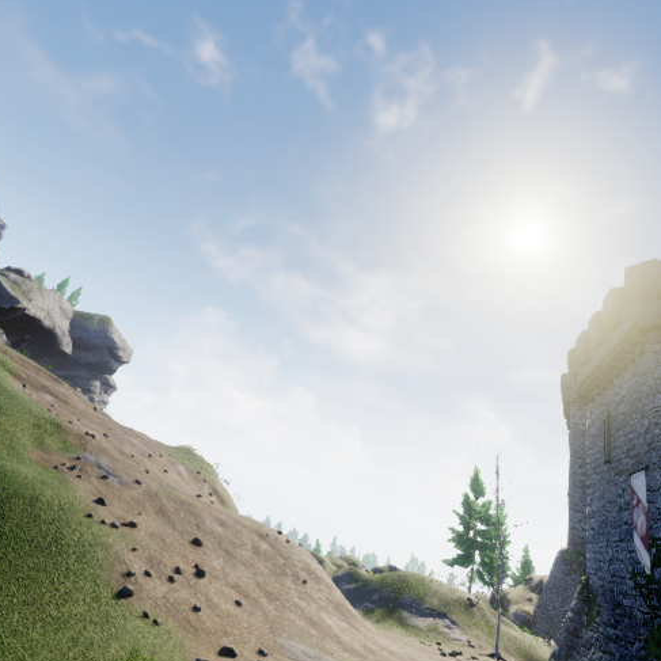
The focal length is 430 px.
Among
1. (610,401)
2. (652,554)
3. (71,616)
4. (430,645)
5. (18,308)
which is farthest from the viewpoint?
(18,308)

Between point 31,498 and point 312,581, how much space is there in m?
9.05

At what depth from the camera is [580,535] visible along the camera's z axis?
41579 millimetres

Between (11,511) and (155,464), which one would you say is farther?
(155,464)

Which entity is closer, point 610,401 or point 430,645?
point 430,645

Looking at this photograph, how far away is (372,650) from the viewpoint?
1274 centimetres

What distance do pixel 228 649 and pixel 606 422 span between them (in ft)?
72.4

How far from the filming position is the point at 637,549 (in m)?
18.3

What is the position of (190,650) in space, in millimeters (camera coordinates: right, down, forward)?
(-2571, 5831, 8437)

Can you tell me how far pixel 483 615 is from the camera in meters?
25.9

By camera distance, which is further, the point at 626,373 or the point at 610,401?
the point at 610,401

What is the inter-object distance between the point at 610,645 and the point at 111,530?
20.4 metres

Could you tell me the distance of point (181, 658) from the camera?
8.00 metres

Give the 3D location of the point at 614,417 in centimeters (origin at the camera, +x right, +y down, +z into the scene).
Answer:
(1460, 436, 2275)

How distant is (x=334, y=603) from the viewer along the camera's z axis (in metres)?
14.8

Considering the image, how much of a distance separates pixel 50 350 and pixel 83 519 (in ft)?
231

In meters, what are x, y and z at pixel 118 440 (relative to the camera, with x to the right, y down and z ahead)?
(-10.03, 5.10, 21.01)

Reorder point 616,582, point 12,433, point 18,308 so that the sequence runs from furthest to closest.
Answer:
point 18,308 > point 616,582 > point 12,433

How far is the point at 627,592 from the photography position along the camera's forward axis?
18923mm

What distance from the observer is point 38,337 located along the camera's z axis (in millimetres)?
66976

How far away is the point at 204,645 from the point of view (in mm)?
8884

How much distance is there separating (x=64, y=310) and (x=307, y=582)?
71.9 m

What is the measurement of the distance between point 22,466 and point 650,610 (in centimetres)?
2194
